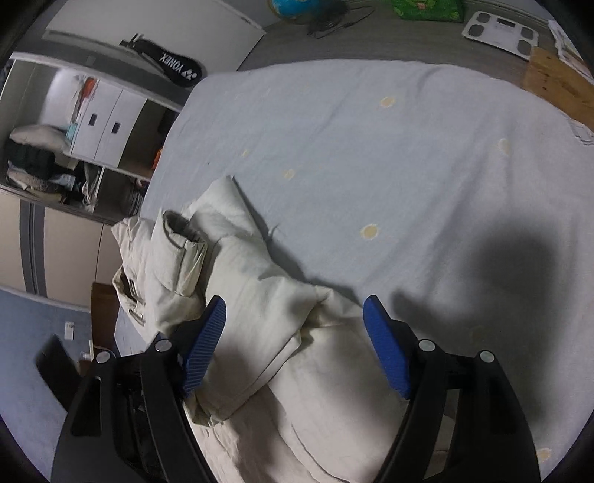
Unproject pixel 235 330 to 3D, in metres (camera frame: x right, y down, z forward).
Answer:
(-0.050, 0.072, 0.174)

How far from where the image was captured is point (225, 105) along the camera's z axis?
0.43m

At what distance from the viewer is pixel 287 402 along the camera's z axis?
0.449 ft

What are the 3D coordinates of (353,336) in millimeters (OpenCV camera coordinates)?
(39, 64, 145)

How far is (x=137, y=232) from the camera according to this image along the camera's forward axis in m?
0.40

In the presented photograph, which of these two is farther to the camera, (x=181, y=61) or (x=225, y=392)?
(x=181, y=61)

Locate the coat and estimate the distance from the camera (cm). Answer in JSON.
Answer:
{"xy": [259, 296], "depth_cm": 16.8}

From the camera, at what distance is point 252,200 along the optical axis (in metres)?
0.28

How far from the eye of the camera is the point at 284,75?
31.3 cm

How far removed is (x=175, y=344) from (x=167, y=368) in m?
0.01

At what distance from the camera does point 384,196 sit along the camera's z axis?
170 millimetres

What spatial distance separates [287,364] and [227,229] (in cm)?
13.7

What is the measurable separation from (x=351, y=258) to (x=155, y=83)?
1.62 metres

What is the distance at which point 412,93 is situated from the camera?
167mm

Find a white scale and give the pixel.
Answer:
(501, 28)

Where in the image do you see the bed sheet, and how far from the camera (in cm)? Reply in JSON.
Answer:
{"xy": [371, 155], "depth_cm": 18.5}

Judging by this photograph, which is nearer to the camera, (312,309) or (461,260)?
(461,260)

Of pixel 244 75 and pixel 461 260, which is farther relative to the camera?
pixel 244 75

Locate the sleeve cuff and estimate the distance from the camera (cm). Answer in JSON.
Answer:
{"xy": [186, 246], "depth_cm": 18.5}

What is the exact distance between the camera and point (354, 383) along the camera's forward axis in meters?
0.11

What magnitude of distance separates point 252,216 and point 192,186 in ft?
0.82
